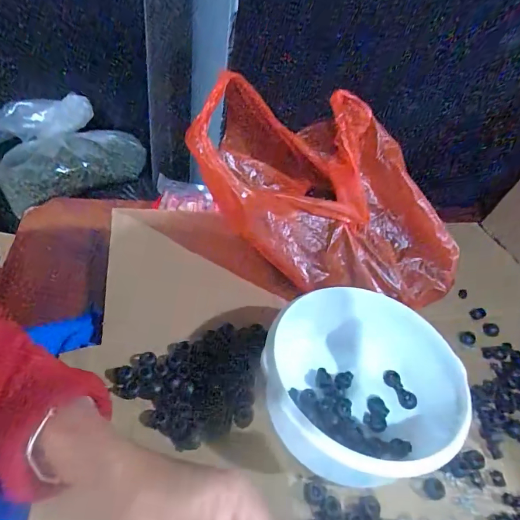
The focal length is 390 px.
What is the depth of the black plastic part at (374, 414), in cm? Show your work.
Endpoints: (380, 397), (373, 431)
True span ≈ 3.2 cm
Span in pixels = √((380 − 373)² + (431 − 397)²) = 35 px
Distance from the camera = focal length × true span ÷ span in pixels = 390 × 3.2 ÷ 35 = 35.7 cm
